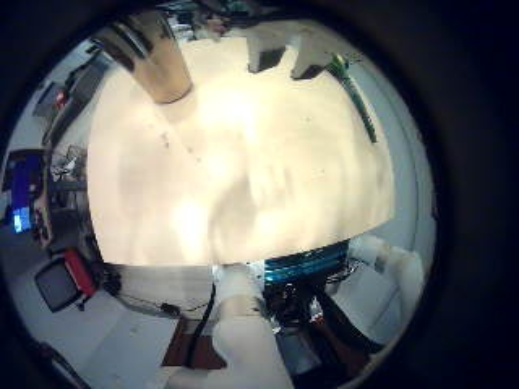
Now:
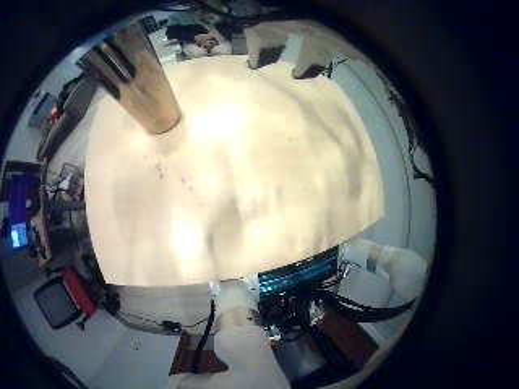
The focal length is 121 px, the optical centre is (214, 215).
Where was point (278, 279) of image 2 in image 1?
[284, 268]
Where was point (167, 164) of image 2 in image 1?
[175, 134]
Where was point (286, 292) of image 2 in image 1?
[291, 283]
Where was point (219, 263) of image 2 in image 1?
[225, 245]
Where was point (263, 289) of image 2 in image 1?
[268, 278]
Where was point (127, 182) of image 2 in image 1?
[131, 154]
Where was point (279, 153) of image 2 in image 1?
[297, 132]
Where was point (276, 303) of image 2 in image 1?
[279, 294]
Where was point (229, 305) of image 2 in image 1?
[232, 292]
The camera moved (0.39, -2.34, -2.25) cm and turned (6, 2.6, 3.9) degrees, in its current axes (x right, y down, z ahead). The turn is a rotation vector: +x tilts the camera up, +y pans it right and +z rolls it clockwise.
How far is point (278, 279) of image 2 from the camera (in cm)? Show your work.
In image 1: (284, 268)
Lens distortion: too large to triangulate
Depth by eye: about 32.5 cm
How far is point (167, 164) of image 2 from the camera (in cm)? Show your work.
In image 1: (175, 134)
Lens distortion: too large to triangulate
Depth by eye: about 25.6 cm
